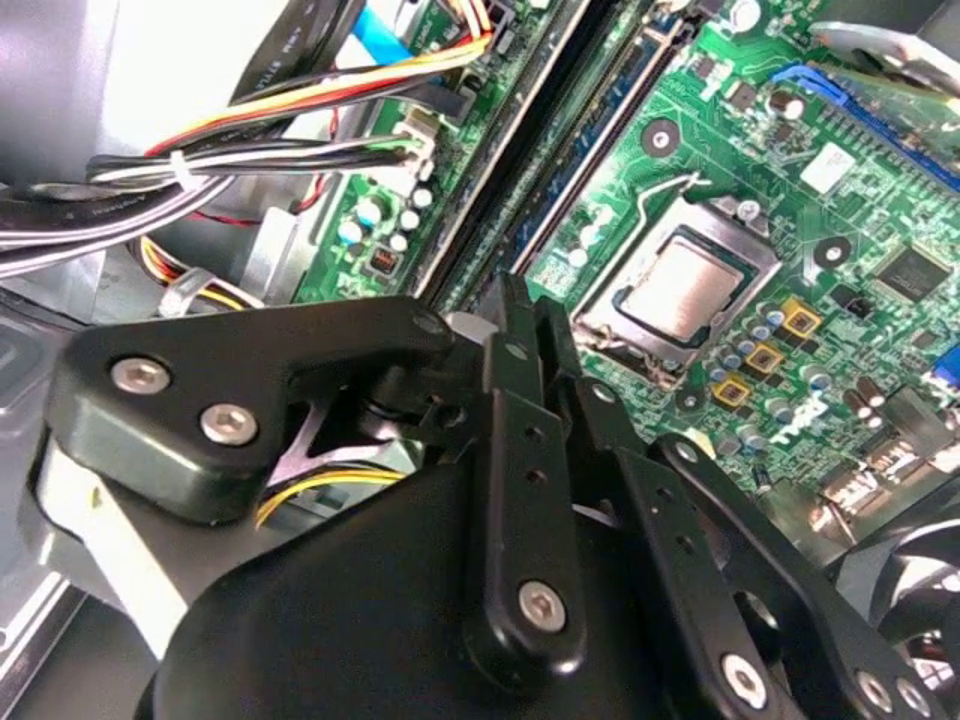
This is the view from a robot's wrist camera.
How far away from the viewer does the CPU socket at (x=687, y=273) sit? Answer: Roughly 204 millimeters.
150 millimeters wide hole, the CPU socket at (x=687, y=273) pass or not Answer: Yes.
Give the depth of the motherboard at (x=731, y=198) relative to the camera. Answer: Roughly 192 millimeters.
